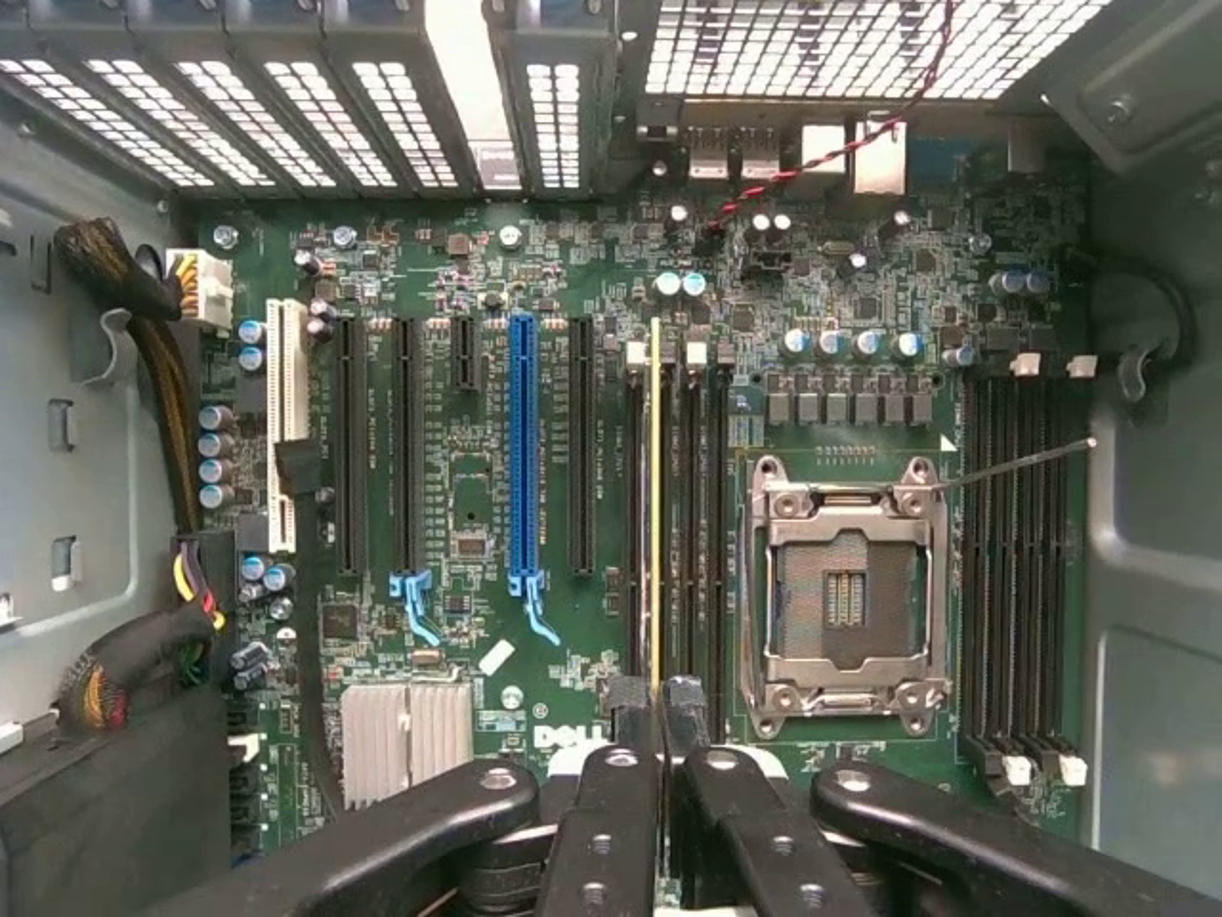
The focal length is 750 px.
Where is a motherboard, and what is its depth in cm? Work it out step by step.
Pixel: (634, 434)
Endpoints: (207, 508), (1083, 490)
Apparent size = √((1083 − 207)² + (508 − 490)²) = 876 px
True size ≈ 32.0 cm
Depth = focal length × true size ÷ apparent size = 750 × 32.0 ÷ 876 = 27.4 cm
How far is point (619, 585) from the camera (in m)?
0.272
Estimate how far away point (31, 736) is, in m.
0.190
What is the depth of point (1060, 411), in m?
0.274
